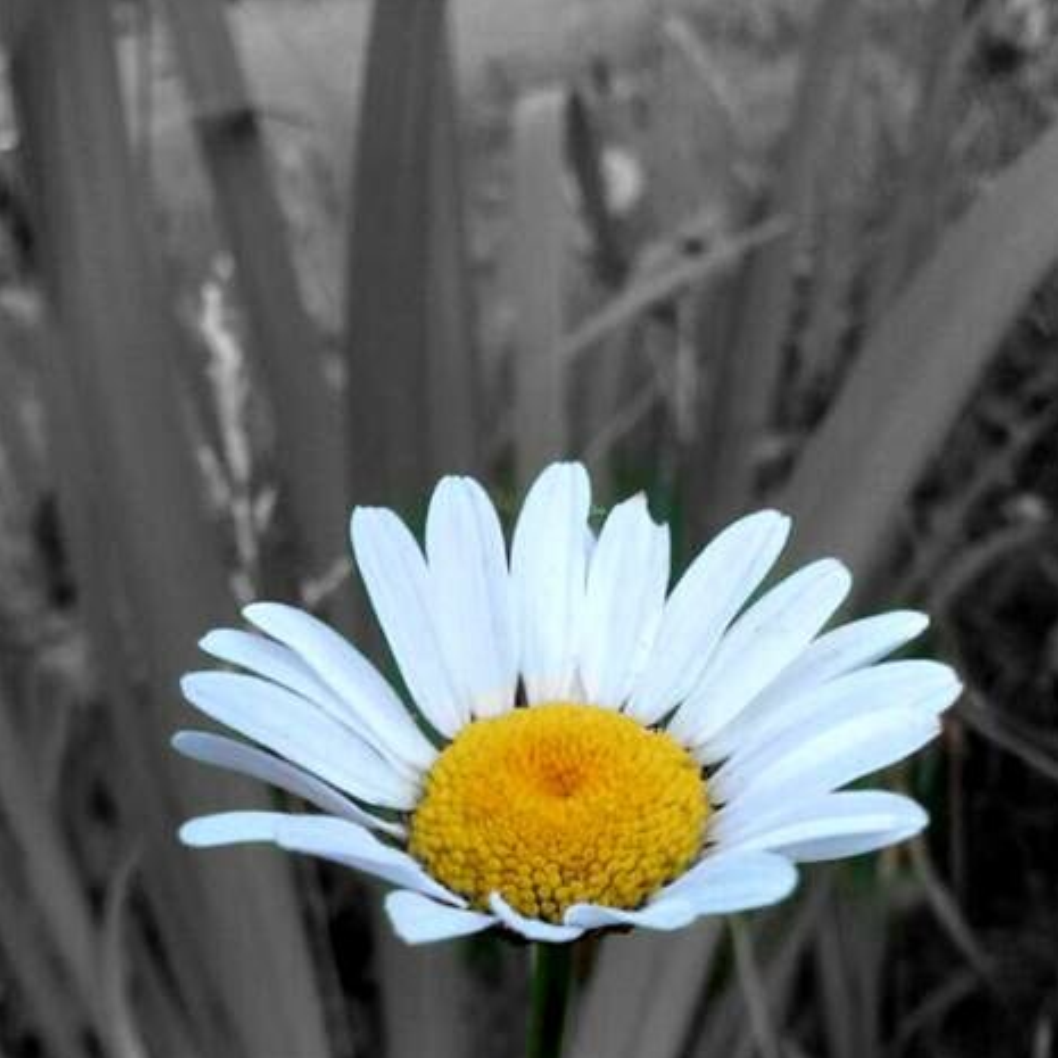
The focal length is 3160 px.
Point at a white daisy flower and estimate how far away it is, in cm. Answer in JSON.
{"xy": [569, 717], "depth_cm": 20.8}
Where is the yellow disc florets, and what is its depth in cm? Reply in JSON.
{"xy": [560, 811], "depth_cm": 19.9}
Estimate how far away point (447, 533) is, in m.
0.215
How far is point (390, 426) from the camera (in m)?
0.274
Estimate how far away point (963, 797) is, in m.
0.349
